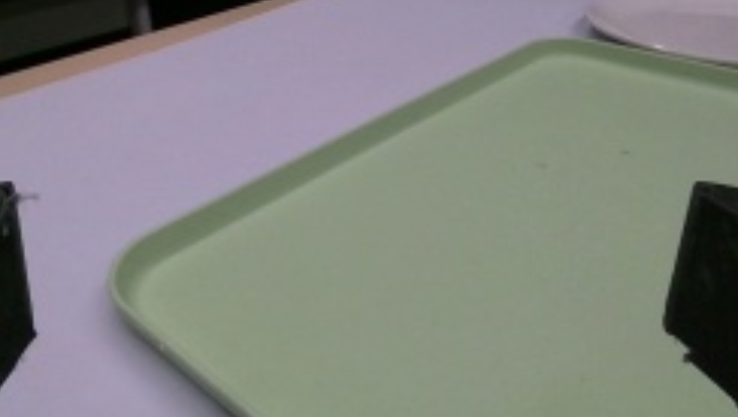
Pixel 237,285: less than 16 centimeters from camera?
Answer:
Nope.
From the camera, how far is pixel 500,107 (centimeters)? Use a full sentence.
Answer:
The distance from the camera to pixel 500,107 is 40.8 centimeters.
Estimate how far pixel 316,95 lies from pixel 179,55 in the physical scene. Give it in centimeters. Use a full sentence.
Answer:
As the crow flies, pixel 179,55 to pixel 316,95 is 13.0 centimeters.
